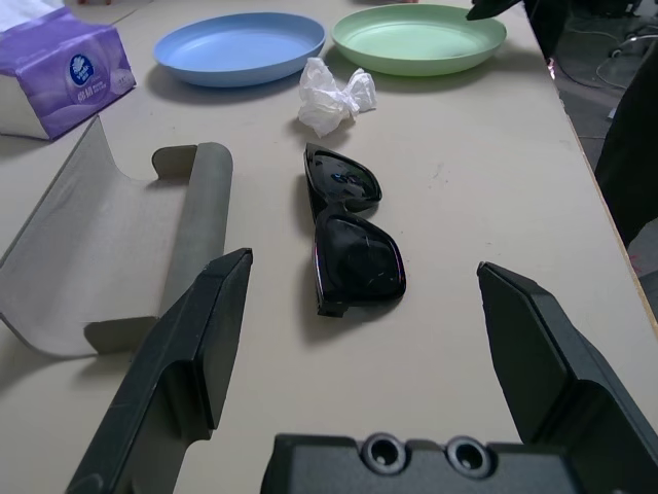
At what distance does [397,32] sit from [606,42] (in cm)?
242.3

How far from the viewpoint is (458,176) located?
30.3 cm

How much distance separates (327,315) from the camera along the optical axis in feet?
0.675

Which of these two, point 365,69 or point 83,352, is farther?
point 365,69

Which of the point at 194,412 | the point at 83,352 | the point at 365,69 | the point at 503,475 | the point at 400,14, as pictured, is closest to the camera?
the point at 503,475

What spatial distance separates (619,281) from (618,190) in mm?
553

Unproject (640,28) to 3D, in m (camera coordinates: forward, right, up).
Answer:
(2.302, 1.783, 1.268)

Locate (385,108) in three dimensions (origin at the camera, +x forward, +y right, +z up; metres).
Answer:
(0.380, 0.053, 0.133)

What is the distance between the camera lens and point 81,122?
0.377 m

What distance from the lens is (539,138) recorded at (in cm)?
33.5

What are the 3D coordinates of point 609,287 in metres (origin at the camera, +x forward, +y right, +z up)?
(0.226, 0.158, -0.021)

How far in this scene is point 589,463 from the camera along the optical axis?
7.8cm

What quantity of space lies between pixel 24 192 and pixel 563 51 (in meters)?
2.635

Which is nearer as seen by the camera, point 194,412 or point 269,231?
point 194,412

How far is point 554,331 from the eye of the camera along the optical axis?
0.087 metres

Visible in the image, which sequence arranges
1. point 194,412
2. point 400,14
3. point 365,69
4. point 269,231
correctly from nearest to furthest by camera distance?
point 194,412
point 269,231
point 365,69
point 400,14

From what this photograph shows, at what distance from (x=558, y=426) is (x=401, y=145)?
28.0 centimetres

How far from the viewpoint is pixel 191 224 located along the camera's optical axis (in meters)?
0.230

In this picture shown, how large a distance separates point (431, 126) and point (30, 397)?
13.17 inches

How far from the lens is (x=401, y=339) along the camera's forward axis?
0.208m

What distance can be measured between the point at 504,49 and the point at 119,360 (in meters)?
0.498

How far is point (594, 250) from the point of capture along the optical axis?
24.6 cm

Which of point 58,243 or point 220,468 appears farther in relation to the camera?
point 58,243
